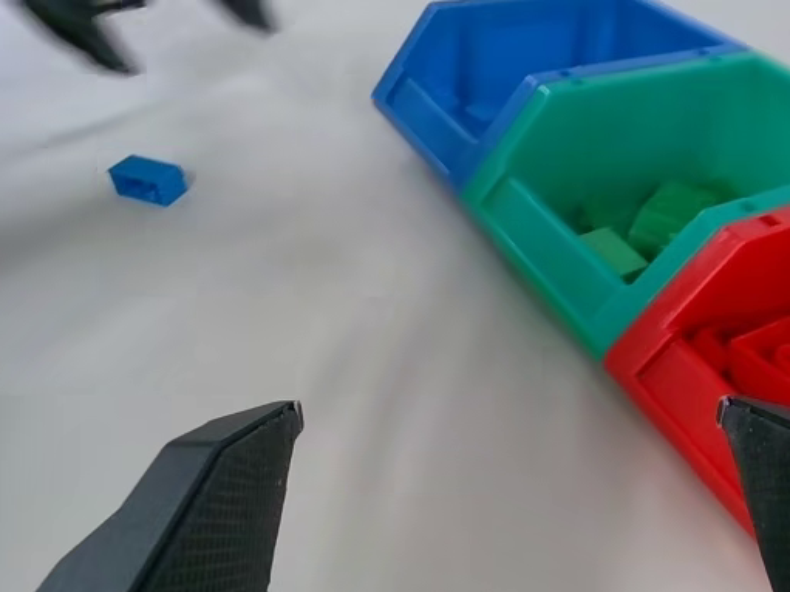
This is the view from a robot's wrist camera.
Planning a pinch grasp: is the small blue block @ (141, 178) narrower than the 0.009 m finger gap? No
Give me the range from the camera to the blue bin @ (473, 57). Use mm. 362 mm
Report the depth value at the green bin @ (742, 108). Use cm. 31.9 cm
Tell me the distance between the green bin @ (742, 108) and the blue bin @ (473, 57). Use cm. 15.6 cm
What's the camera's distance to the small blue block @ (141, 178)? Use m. 0.307 m
